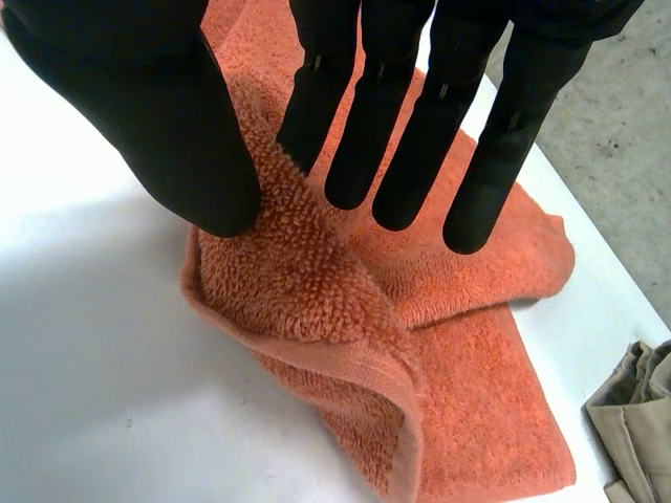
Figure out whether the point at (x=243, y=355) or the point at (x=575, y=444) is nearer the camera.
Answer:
the point at (x=243, y=355)
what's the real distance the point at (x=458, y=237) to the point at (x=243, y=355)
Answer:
9.3 cm
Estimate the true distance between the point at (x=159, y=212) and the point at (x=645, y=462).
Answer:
29.8 cm
